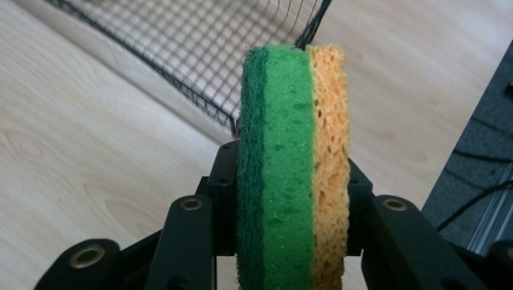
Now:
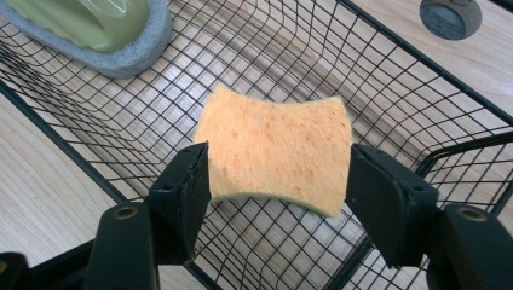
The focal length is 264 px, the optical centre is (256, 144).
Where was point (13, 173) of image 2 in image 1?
[19, 66]
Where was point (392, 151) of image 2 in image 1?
[285, 36]
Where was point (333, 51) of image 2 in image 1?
out of view
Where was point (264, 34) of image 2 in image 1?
out of view
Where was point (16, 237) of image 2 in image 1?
[29, 107]
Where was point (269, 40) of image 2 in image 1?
out of view
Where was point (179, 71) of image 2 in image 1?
out of view
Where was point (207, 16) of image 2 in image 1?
out of view
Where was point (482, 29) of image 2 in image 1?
out of view
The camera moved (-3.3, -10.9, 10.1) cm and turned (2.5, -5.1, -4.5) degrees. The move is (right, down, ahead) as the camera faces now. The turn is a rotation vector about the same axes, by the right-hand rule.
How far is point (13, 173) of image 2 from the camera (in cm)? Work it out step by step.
In image 1: (19, 66)
Lens distortion: small
Corrected for the turn = (19, 66) rotated by (-2.5, 5.1, 4.5) degrees = (67, 67)
Shift in y = 67 − 173 = -106 px
Pixels from centre = 67 − 144 = -77 px
Depth = (focal length × move down − pixels from centre × move ahead) ÷ shift = (264 × (-10.9) − (-77) × 10.1) ÷ (-106) = (-2877.6 − (-777.7)) ÷ (-106) = -2099.9 ÷ (-106) = 19.8 cm
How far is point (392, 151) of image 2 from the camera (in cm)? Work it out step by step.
In image 1: (285, 36)
Lens distortion: small
Corrected for the turn = (285, 36) rotated by (-2.5, 5.1, 4.5) degrees = (316, 51)
Shift in y = 51 − 151 = -100 px
Pixels from centre = 51 − 144 = -93 px
Depth = (focal length × move down − pixels from centre × move ahead) ÷ shift = (264 × (-10.9) − (-93) × 10.1) ÷ (-100) = (-2877.6 − (-939.3)) ÷ (-100) = -1938.3 ÷ (-100) = 19.4 cm
